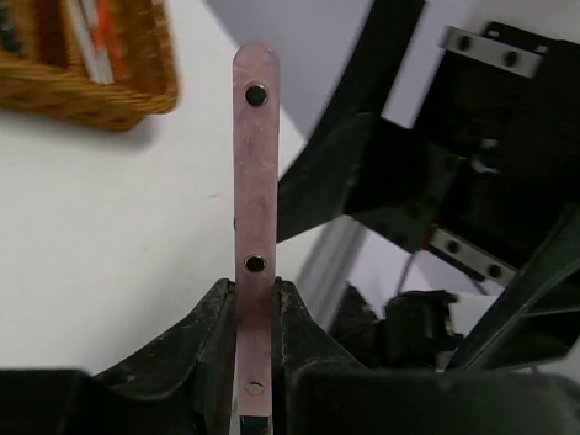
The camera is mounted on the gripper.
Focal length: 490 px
1. Guess how far the spot at pixel 543,54 is from the lens.
~0.180 m
2. Estimate the camera's range to the spot at pixel 352,162.
~0.214 m
3. Which one is more distant from the lens: the spot at pixel 441,169 or the spot at pixel 144,138?
the spot at pixel 144,138
4. Estimate the camera's range to the spot at pixel 568,126.
~0.178 m
5. distance from camera to the spot at pixel 387,291?
~0.727 m
6. For this image, is the spot at pixel 94,327 less than 0.8 m away from the camera?
yes
7. how far apart the spot at pixel 387,291 and the spot at pixel 543,54
~0.575 m
